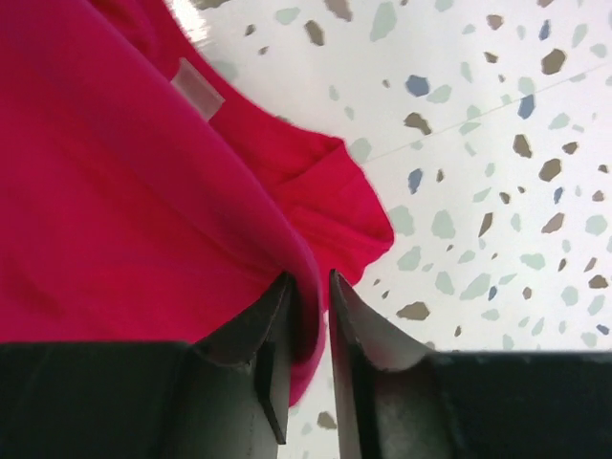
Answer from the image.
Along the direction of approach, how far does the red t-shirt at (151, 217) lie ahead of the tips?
5.0 centimeters

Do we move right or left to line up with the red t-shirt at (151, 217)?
left

